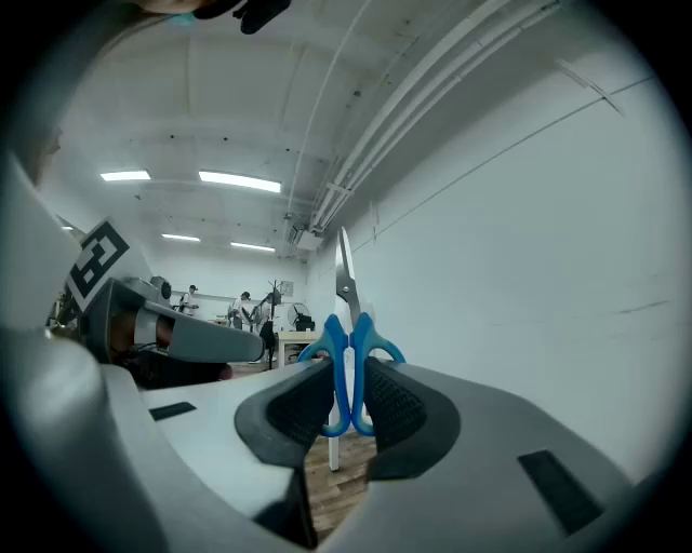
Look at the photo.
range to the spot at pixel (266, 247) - 4.27 m
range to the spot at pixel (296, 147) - 2.18 m
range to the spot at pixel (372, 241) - 2.16 m
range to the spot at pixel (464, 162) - 0.98 m
